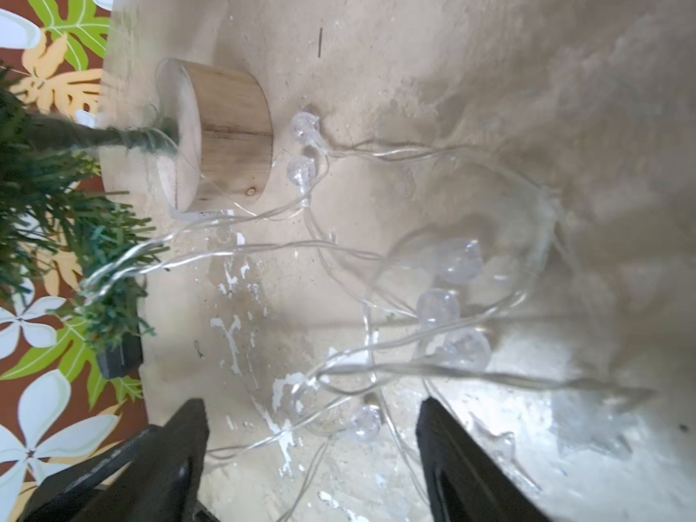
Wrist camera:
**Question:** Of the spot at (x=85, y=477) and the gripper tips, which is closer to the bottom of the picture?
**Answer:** The spot at (x=85, y=477)

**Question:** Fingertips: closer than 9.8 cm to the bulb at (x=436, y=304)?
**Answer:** Yes

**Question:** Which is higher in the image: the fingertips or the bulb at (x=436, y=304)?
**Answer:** The bulb at (x=436, y=304)

